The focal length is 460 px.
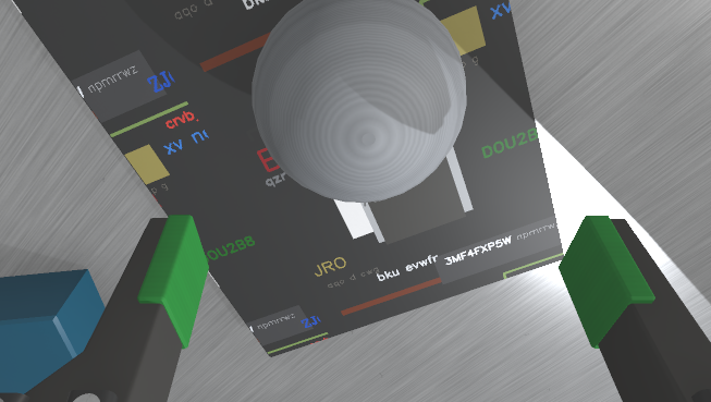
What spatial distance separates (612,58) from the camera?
0.644 ft

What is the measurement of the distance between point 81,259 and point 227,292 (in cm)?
7.8

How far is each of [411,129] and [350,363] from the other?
0.204m

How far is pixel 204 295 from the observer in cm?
24.8

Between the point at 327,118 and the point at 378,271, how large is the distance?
0.410ft

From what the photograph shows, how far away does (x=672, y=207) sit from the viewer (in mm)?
240

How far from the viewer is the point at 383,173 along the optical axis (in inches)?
4.90

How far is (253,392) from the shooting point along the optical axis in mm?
291

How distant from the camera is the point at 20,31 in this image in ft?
0.569

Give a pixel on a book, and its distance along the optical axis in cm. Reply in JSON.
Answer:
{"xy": [196, 139], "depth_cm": 18.3}

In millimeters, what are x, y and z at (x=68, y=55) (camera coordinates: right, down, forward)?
(-105, -53, 163)

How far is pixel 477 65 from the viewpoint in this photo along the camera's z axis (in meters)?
0.176

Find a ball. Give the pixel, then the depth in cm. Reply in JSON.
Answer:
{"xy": [359, 93], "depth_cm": 11.2}

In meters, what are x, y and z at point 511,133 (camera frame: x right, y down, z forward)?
(0.065, -0.028, 0.192)

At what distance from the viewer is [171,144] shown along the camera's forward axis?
18.4cm

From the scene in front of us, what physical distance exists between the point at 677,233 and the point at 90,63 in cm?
29.0
